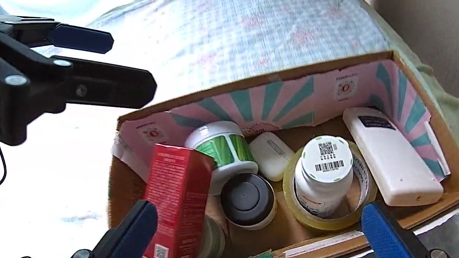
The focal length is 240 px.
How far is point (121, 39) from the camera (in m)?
0.504
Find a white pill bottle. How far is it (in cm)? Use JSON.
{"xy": [323, 177], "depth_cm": 17.3}
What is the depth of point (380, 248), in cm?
8.8
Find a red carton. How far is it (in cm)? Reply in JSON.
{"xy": [178, 200], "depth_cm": 18.5}
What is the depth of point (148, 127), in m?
0.259
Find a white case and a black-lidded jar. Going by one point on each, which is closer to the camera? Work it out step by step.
White case: at (271, 155), depth ≈ 28.5 cm
Black-lidded jar: at (248, 200), depth ≈ 23.2 cm
Comparison: 23.2 < 28.5
Closer: black-lidded jar
